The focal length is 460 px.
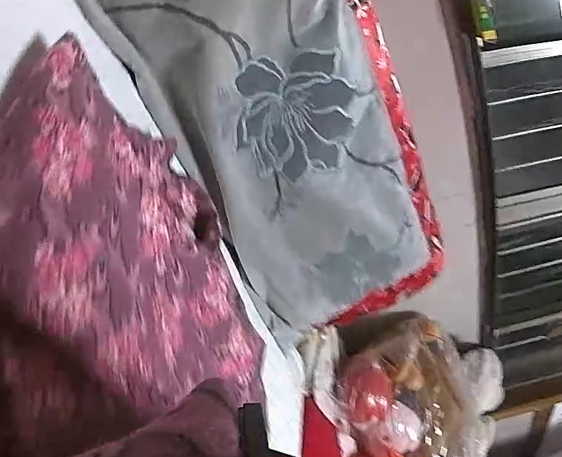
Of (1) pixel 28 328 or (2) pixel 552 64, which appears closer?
(1) pixel 28 328

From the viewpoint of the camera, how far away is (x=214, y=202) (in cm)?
52.0

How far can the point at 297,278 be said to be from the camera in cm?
62.5

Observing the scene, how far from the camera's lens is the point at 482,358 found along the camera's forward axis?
1358 mm

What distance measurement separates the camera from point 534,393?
1.714 metres

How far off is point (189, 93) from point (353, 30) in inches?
8.02

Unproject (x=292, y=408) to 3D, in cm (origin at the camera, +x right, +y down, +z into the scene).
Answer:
(2.4, 32.2, 78.5)

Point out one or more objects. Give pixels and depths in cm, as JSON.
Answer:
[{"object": "grey flowered pillow", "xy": [270, 94], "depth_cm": 48.5}]

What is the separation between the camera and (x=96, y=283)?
0.265 m

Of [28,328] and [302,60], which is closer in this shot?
[28,328]

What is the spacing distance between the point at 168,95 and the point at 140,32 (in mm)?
71

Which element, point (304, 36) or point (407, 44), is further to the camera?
point (407, 44)

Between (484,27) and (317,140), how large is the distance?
19.31 inches

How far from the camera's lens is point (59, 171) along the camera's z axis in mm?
258

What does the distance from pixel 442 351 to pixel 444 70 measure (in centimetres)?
77.4

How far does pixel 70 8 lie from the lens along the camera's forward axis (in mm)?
364

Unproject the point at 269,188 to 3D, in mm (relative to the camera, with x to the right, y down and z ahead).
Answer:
(-13, -47, 534)

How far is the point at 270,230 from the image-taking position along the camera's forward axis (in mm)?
564
